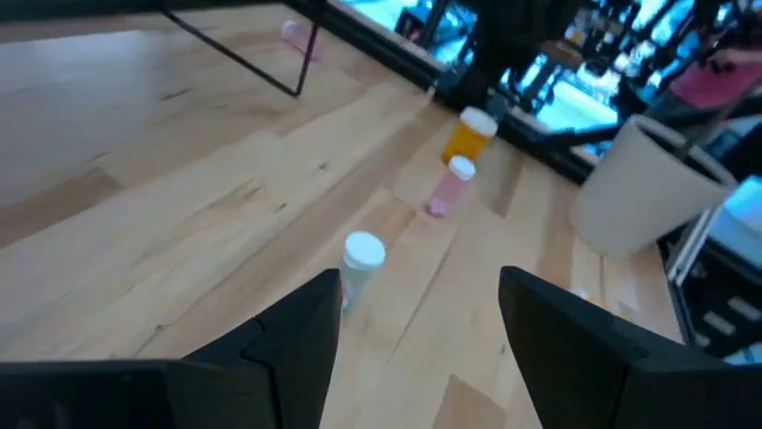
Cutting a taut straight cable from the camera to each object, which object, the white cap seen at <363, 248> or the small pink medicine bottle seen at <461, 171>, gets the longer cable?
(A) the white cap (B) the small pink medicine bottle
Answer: (B) the small pink medicine bottle
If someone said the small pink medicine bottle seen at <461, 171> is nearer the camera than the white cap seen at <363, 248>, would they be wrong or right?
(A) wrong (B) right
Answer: (A) wrong
